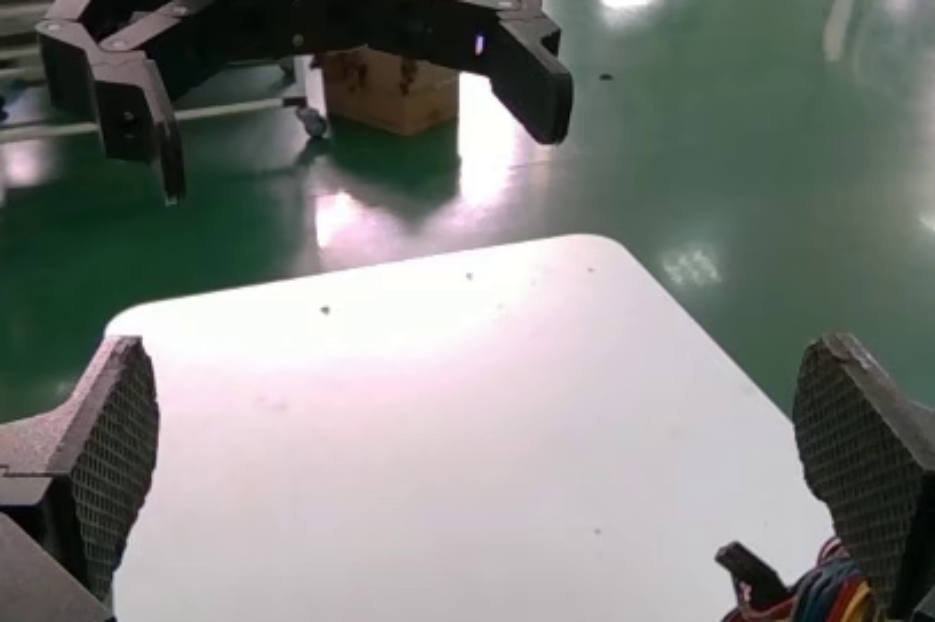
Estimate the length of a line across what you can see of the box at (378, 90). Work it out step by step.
Real size ≈ 41.8 cm
Endpoints: (325, 78), (459, 110)
Size in pixels = √((459 − 325)² + (110 − 78)²) = 138 px
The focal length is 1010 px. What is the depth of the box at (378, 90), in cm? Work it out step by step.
Distance = focal length × real size / size in pixels = 1010 × 41.8 / 138 = 305.9 cm
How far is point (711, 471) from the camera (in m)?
0.820
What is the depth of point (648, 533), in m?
0.767
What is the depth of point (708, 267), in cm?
233.5
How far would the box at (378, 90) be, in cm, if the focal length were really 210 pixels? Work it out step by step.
Distance = focal length × real size / size in pixels = 210 × 41.8 / 138 = 63.6 cm
